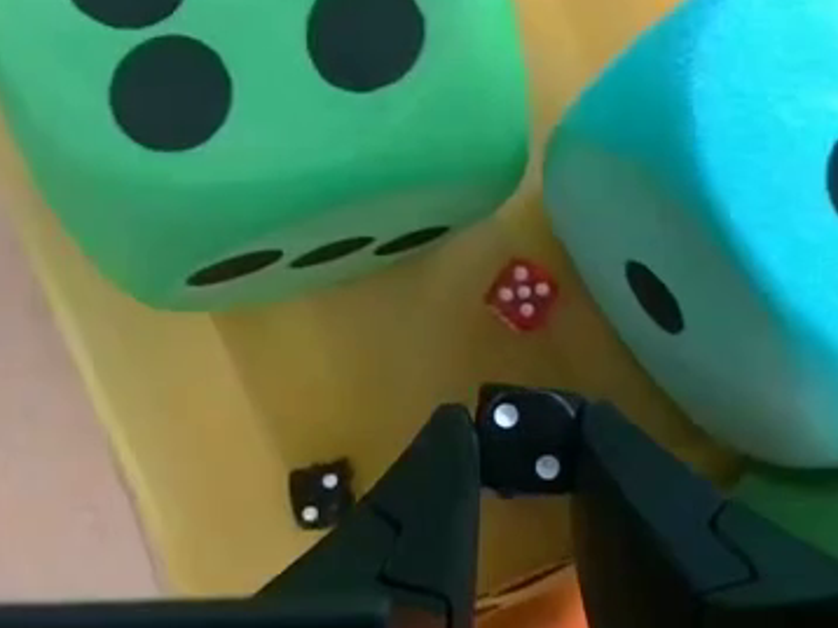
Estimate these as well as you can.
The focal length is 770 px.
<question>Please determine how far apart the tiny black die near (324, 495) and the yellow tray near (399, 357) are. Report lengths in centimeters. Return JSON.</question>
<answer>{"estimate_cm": 3.7}</answer>
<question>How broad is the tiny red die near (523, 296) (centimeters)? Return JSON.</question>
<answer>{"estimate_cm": 1.6}</answer>
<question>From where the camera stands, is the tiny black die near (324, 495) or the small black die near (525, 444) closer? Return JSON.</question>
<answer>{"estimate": "small black die"}</answer>
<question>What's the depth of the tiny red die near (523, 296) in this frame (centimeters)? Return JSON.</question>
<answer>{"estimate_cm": 18.9}</answer>
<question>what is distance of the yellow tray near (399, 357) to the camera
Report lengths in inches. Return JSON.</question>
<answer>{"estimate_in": 7.4}</answer>
